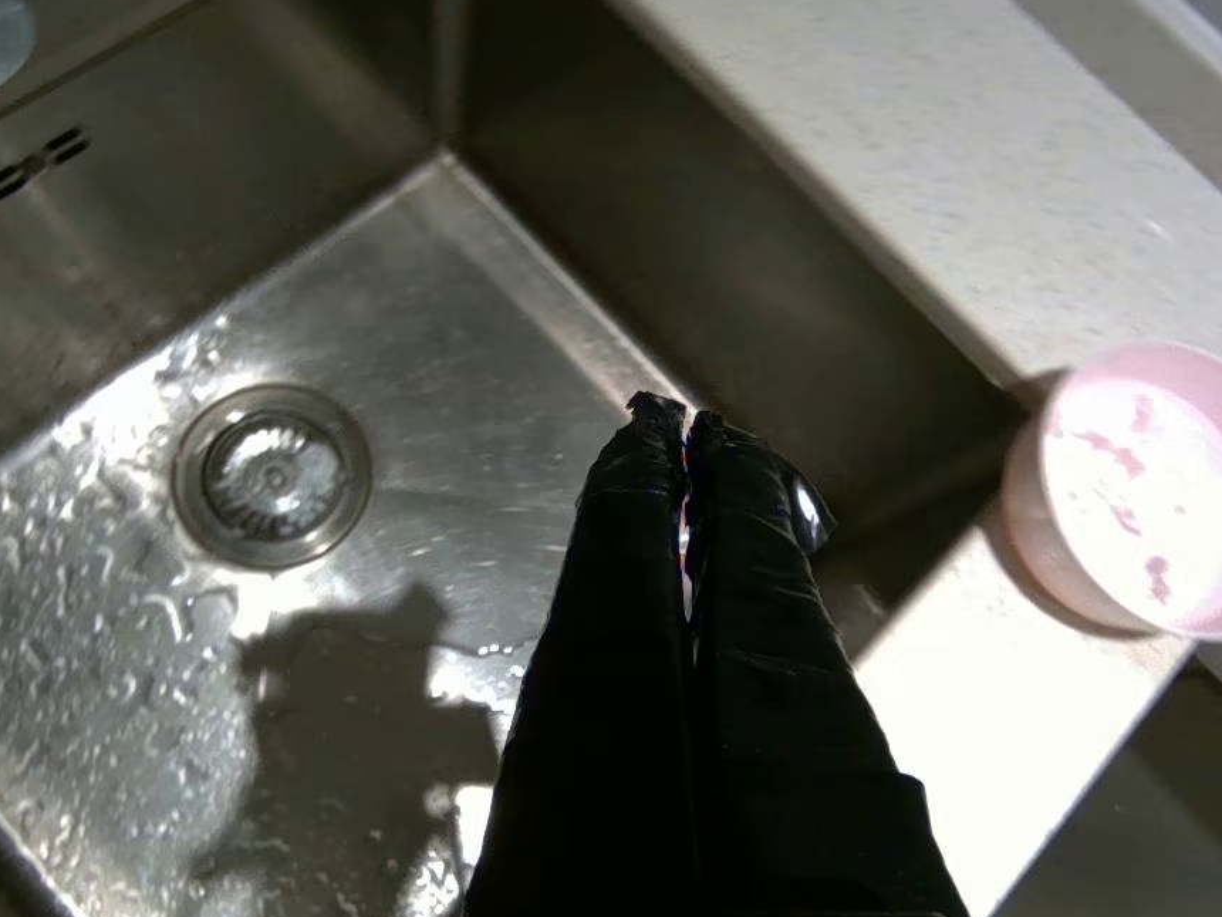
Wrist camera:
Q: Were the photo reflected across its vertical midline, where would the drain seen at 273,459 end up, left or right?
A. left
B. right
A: B. right
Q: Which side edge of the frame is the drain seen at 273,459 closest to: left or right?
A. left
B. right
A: A. left
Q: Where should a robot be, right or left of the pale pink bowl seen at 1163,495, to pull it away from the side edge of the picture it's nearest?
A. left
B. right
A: A. left
